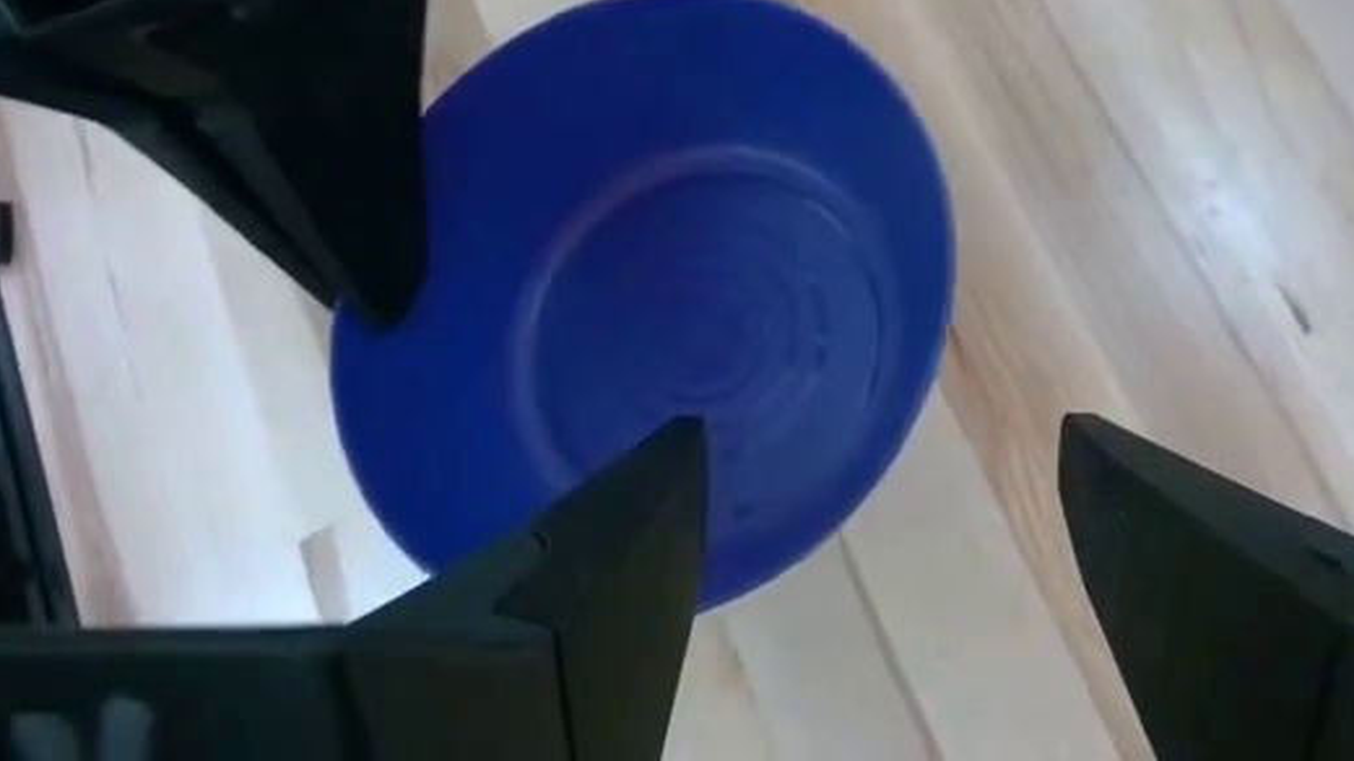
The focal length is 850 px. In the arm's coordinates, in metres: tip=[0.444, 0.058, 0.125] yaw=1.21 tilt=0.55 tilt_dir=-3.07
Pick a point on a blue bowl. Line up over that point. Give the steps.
Blue bowl: pixel (692, 258)
Spot straight below the gripper: (961, 429)
Offset right in the image ≈ -0.053 m
Offset up in the image ≈ 0.038 m
Image right, in the arm's axes = (cos(yaw), sin(yaw)) = (cos(1.21), sin(1.21)) = (0.353, 0.936)
Image up, in the arm's axes = (-sin(yaw), cos(yaw)) = (-0.936, 0.353)
Move = offset right * image right + offset up * image up = -0.053 * (0.353, 0.936) + 0.038 * (-0.936, 0.353) = (-0.054, -0.036) m
New position = tip + move = (0.444, 0.058) + (-0.054, -0.036) = (0.390, 0.022) m
Length of the move = sqrt((-0.054)^2 + (-0.036)^2) = 0.065 m
Already lined up (within 0.02 m)? 0.065 >= 0.02, so no
